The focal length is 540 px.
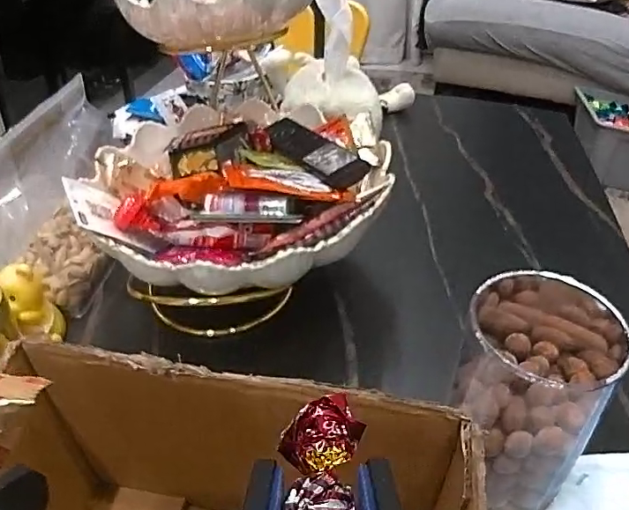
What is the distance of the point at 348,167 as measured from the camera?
44.2cm

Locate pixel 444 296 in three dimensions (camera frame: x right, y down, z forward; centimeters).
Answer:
(12.2, 3.8, 50.2)

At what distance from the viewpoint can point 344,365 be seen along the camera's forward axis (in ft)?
1.437

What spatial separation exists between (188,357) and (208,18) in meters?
0.284

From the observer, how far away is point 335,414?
4.62 inches

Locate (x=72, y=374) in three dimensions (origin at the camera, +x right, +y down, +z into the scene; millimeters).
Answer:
(-127, 59, 259)

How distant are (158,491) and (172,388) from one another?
0.409ft

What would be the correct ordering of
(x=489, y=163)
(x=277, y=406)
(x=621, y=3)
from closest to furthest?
(x=277, y=406) → (x=489, y=163) → (x=621, y=3)

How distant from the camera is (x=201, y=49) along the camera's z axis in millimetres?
452

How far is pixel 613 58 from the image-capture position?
1461mm

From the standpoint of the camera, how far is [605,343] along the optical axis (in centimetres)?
27.8

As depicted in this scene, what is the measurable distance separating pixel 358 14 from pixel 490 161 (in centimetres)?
55.8

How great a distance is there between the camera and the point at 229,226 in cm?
41.6

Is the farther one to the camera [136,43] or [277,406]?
[136,43]

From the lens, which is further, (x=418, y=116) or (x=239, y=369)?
(x=418, y=116)

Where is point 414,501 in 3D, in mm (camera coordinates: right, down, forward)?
(53, 130, 265)

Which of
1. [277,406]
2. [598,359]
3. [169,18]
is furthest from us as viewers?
[169,18]

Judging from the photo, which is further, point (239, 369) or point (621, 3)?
point (621, 3)

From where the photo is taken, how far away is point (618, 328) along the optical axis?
27.6 cm

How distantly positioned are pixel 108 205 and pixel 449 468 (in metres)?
0.357

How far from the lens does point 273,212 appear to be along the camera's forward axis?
0.410 metres

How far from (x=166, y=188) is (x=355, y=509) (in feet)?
1.231

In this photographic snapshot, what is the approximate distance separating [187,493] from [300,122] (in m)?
0.388
